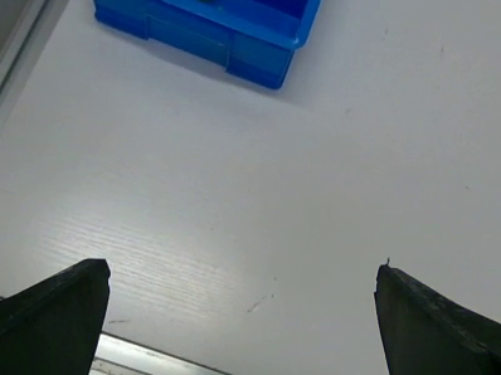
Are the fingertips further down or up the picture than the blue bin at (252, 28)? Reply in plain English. The fingertips are further down in the picture.
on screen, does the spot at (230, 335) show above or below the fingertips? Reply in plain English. In the image, the spot at (230, 335) is below the fingertips.
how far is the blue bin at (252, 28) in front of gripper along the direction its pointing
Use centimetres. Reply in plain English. Along the gripper's pointing direction, the blue bin lies ahead of the fingertips by 28.9 centimeters.
